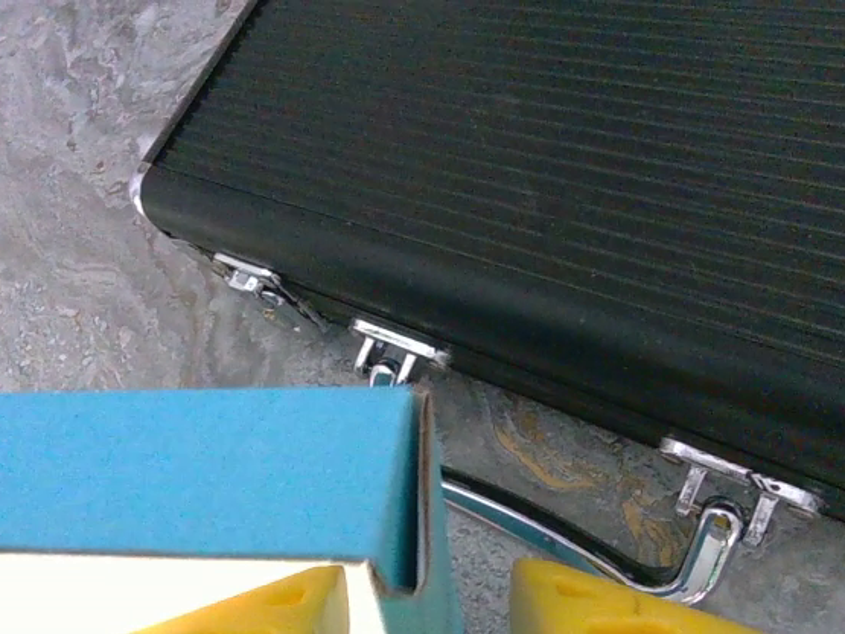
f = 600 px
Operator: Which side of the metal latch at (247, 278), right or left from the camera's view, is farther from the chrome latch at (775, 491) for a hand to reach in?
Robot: Left
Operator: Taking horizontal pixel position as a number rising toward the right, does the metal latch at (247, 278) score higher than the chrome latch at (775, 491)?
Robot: No
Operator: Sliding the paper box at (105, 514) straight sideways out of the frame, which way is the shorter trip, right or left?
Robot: Left
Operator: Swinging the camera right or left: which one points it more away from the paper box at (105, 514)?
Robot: Right
